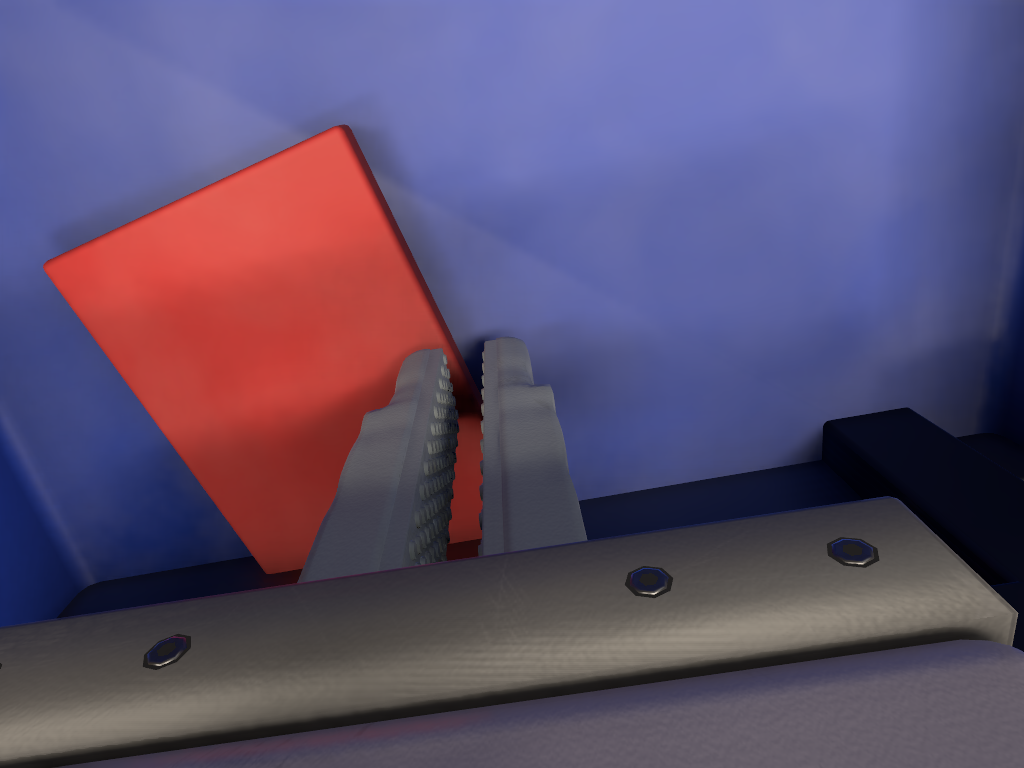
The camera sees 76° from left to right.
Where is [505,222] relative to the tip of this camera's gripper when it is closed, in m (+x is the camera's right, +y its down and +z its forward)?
(0.010, -0.046, 0.005)

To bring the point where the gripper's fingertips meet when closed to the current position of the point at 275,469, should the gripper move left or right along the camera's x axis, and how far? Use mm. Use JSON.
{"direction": "left", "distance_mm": 61}

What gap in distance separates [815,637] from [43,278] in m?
0.214

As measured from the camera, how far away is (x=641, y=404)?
0.216 m

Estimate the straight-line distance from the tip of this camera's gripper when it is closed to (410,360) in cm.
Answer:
2.0

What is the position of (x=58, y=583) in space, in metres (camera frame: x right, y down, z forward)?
(-0.150, 0.066, 0.219)

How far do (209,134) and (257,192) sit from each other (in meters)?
0.024

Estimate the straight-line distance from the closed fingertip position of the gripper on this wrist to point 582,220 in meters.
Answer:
0.057

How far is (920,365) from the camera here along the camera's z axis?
0.708 feet

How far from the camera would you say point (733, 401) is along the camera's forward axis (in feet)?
0.713

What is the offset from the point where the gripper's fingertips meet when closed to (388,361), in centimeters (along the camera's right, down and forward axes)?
(-2.4, -0.6, 0.6)

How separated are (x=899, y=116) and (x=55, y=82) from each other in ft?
0.741

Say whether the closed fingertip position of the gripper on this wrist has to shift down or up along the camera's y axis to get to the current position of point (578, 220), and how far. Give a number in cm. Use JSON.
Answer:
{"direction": "up", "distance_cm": 4.7}

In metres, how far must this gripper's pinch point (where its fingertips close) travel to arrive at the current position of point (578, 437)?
0.051

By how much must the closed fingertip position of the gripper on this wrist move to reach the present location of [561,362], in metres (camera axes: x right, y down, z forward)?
(0.027, -0.007, 0.023)

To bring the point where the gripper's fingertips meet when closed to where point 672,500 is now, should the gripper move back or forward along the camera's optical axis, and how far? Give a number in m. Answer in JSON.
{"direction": "forward", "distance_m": 0.035}

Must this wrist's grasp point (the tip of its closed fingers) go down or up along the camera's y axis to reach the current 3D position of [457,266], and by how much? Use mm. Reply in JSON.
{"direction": "up", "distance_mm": 34}

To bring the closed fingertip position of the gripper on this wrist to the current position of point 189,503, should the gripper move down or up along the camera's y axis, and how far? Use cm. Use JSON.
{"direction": "down", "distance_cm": 4.0}

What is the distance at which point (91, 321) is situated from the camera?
18.2 cm

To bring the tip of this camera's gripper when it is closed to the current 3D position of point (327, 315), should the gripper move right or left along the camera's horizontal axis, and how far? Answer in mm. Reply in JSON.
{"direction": "left", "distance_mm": 40}
